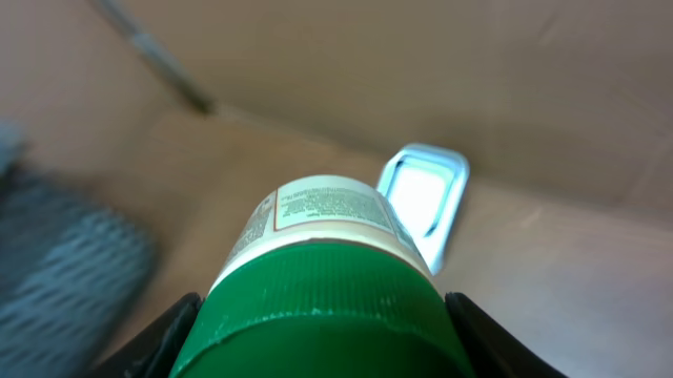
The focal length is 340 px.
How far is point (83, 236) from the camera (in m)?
0.423
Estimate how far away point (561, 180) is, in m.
0.409
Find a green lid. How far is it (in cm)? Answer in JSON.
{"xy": [326, 310], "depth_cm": 6.2}
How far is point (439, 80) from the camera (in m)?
0.371
